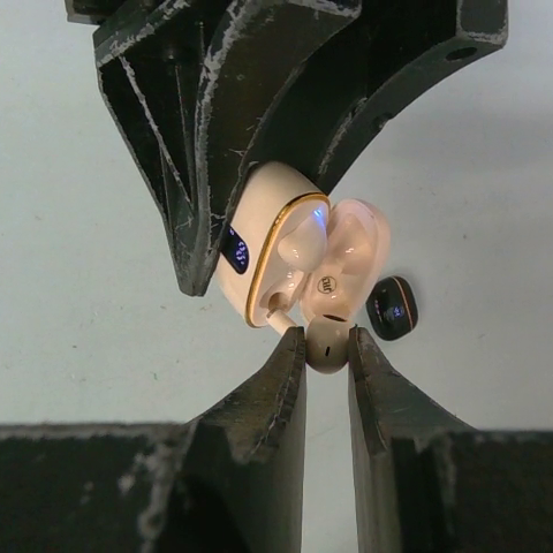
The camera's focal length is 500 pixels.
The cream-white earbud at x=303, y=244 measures 1.5 cm across.
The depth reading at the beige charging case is 15.0 cm.
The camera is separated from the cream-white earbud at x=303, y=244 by 14.2 cm.
